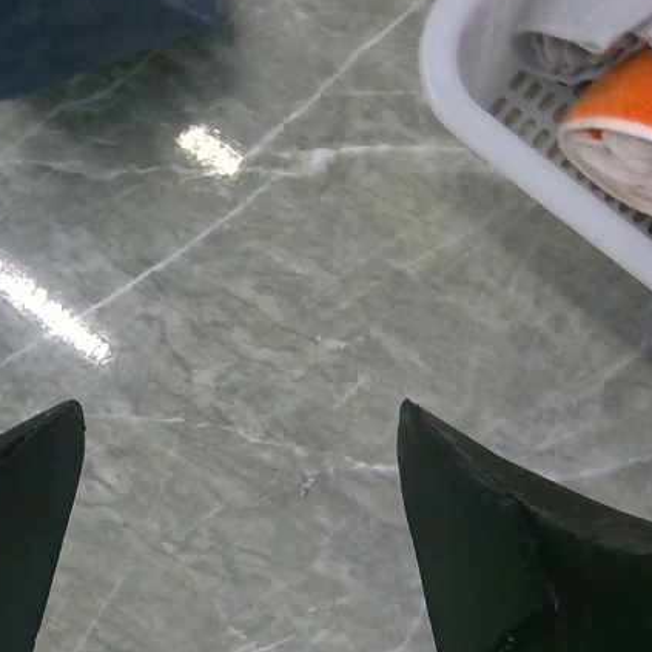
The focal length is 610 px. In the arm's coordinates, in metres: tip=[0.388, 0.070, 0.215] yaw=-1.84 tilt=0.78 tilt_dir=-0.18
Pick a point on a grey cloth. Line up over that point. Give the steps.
Grey cloth: at (580, 25)
Spot straight below the gripper: (285, 339)
Offset right in the picture ≈ 0.127 m
Offset up in the picture ≈ 0.140 m
Picture right, in the arm's axes = (cos(yaw), sin(yaw)) = (cos(-1.84), sin(-1.84)) = (-0.266, -0.964)
Picture up, in the arm's axes = (-sin(yaw), cos(yaw)) = (0.964, -0.266)
Move = offset right × picture right + offset up × picture up = 0.127 × (-0.266, -0.964) + 0.140 × (0.964, -0.266) = (0.101, -0.160) m
Target = tip + move = (0.388, 0.070) + (0.101, -0.160) = (0.489, -0.090) m
Distance to move = √(0.101² + (-0.160)²) = 0.189 m
Lined up before moving (within 0.02 m)? 0.189 ≥ 0.02, so no
